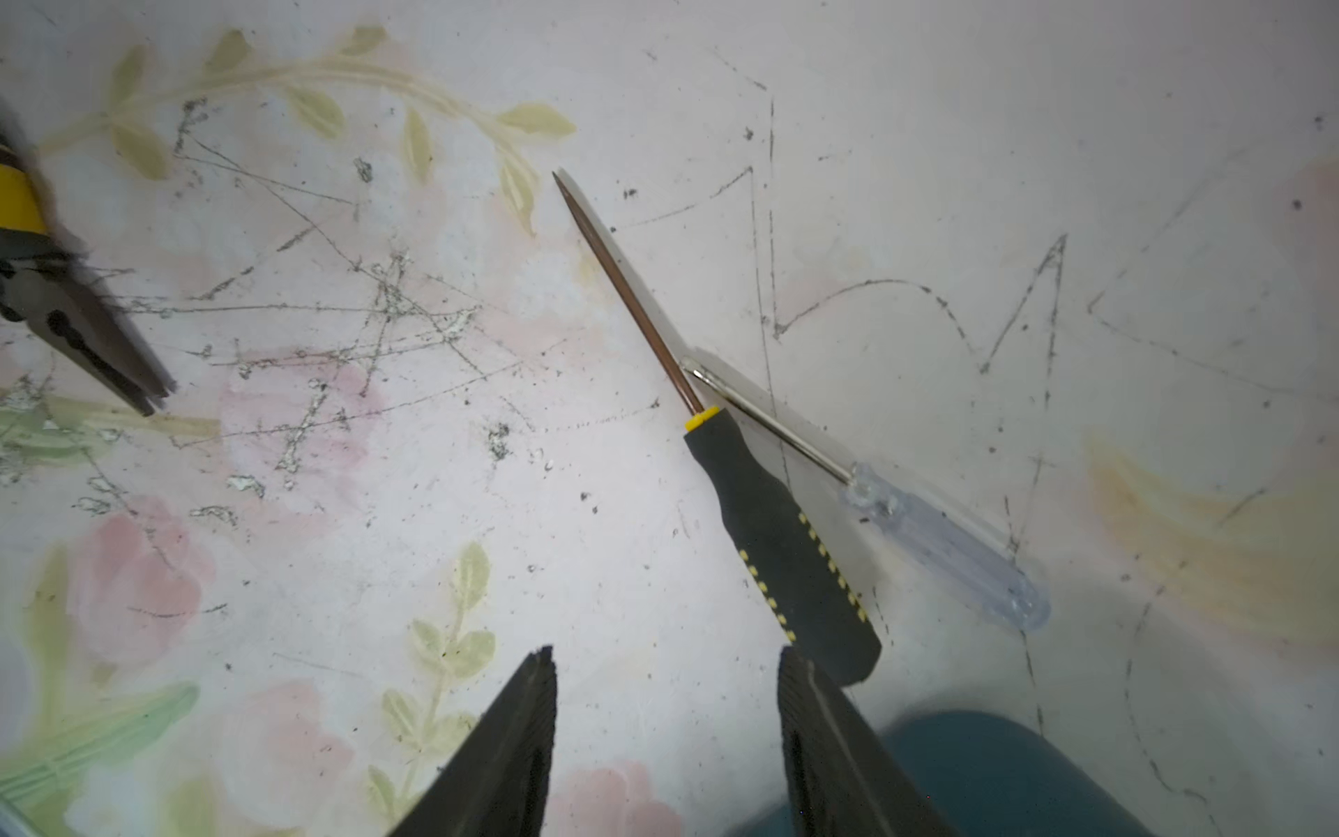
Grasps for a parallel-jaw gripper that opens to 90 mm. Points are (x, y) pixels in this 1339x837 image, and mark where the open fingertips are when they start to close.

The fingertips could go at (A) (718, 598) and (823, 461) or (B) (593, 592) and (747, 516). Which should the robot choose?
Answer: A

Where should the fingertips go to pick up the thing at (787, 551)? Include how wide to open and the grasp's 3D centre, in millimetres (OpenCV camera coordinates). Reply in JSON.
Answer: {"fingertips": [[716, 566], [828, 495]], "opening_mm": 47, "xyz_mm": [39, 40, 170]}

